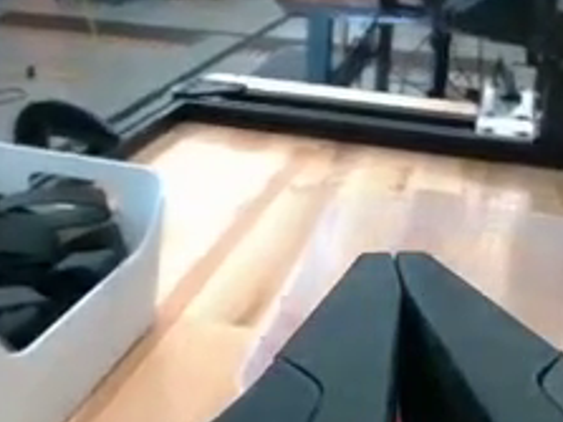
Please verify whether the lens is less than 0.6 metres from the spot at pixel (193, 130).
Answer: no
Which sits closer to the camera, the spot at pixel (521, 413) or the spot at pixel (359, 248), in this frame?
Answer: the spot at pixel (521, 413)
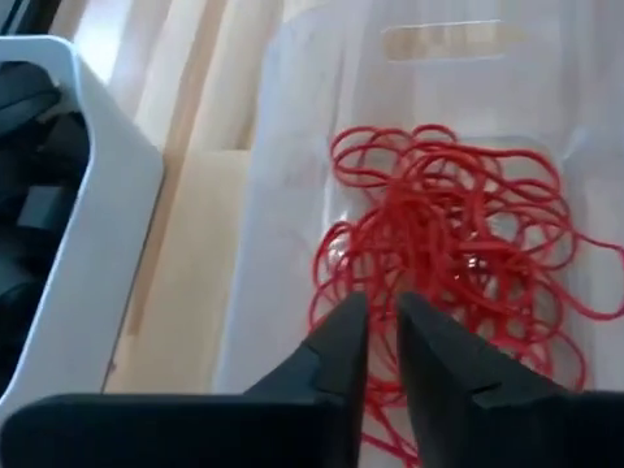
Please verify whether the lens is less than 0.23 metres from the spot at pixel (154, 66).
Answer: no
Which sits closer to the camera, the spot at pixel (550, 411) or the spot at pixel (362, 57), in this frame?
Answer: the spot at pixel (550, 411)
